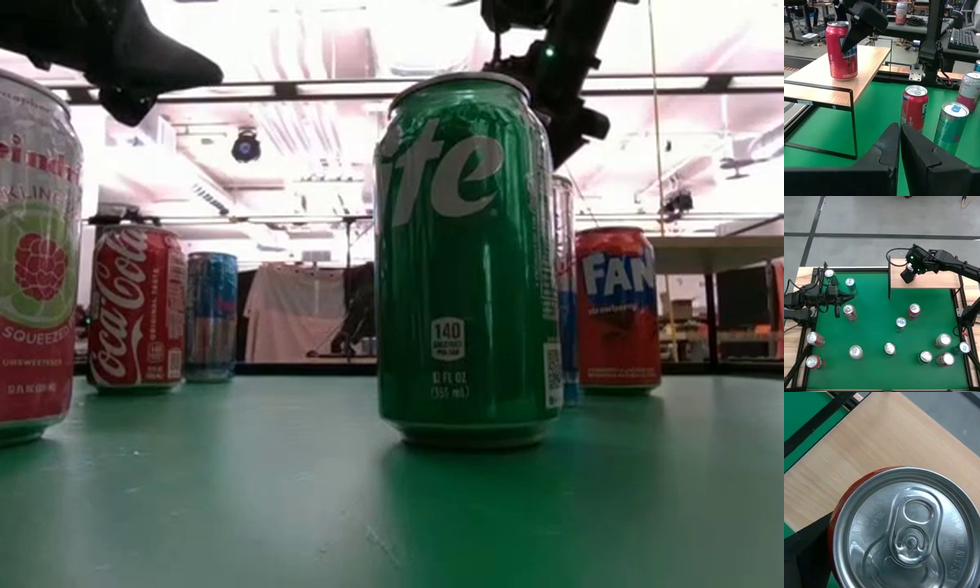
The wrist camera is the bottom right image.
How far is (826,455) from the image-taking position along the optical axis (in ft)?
0.631

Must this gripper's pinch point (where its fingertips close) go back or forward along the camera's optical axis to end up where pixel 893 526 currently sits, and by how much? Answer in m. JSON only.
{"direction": "back", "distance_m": 0.046}

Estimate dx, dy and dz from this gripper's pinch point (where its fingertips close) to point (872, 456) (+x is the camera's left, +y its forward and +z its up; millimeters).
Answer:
(21, 87, 55)

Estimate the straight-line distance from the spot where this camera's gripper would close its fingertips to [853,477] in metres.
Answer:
0.096

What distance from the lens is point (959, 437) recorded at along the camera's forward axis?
130.5 cm

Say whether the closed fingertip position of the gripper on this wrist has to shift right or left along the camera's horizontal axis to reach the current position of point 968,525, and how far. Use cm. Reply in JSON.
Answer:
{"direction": "right", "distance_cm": 2.1}

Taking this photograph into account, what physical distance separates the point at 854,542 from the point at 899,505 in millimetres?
21

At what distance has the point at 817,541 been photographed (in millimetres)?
72

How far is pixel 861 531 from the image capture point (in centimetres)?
6.4

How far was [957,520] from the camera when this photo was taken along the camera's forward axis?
6.6 cm

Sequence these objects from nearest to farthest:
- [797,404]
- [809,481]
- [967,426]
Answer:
[809,481]
[797,404]
[967,426]

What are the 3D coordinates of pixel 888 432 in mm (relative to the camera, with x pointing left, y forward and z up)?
(-7, 202, 66)

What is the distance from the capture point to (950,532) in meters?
0.065

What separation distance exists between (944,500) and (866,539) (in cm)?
3.3

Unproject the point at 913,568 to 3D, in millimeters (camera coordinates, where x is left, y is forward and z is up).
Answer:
(-11, 62, -27)

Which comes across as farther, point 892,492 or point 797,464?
point 797,464

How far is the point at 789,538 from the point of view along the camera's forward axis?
7.0 cm

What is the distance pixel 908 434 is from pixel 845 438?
72 mm

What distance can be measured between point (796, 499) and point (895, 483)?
148 mm

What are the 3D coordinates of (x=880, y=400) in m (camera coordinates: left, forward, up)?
(0.002, 0.208, 0.105)

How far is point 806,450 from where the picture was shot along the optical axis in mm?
197

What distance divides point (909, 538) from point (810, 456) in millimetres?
164

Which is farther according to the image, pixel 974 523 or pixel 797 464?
pixel 797 464

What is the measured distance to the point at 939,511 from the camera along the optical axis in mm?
66

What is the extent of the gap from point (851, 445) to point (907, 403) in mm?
85

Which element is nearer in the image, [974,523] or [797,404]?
[974,523]

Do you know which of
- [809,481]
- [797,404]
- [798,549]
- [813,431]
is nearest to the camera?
[798,549]
